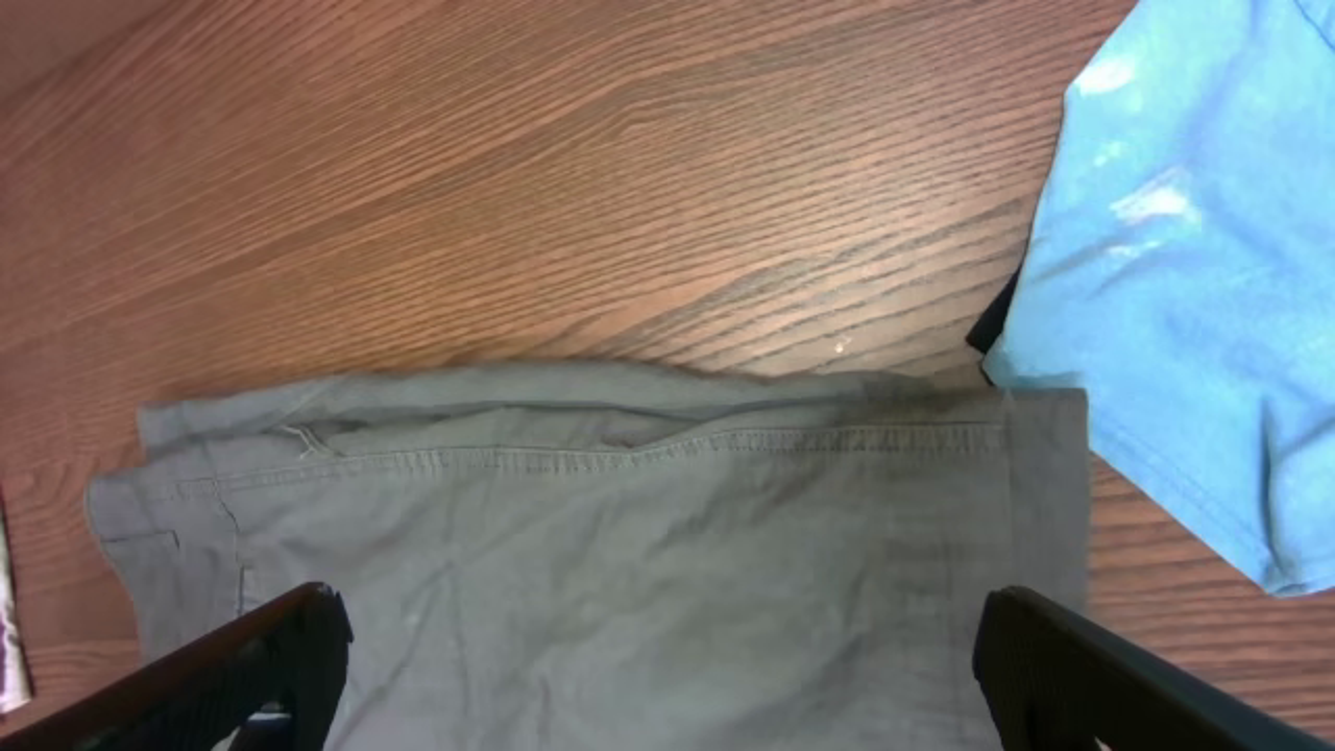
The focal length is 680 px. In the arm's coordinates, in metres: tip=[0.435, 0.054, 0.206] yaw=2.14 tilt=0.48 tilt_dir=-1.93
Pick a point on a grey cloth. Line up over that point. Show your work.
Grey cloth: at (651, 555)
Where the gripper would land: (808, 430)
Gap right in the picture ≈ -0.073 m
Gap up in the picture ≈ -0.065 m
Picture right, in the arm's axes = (cos(yaw), sin(yaw)) = (cos(2.14), sin(2.14)) = (-0.539, 0.842)
Picture up, in the arm's axes = (-sin(yaw), cos(yaw)) = (-0.842, -0.539)
Move = gap right · picture right + gap up · picture up = -0.073 · (-0.539, 0.842) + (-0.065) · (-0.842, -0.539) = (0.094, -0.026) m
New position = tip + move = (0.435, 0.054) + (0.094, -0.026) = (0.529, 0.028) m
Distance to move = √(0.094² + (-0.026)²) = 0.098 m
Lined up to begin with (within 0.02 m)? 0.098 ≥ 0.02, so no
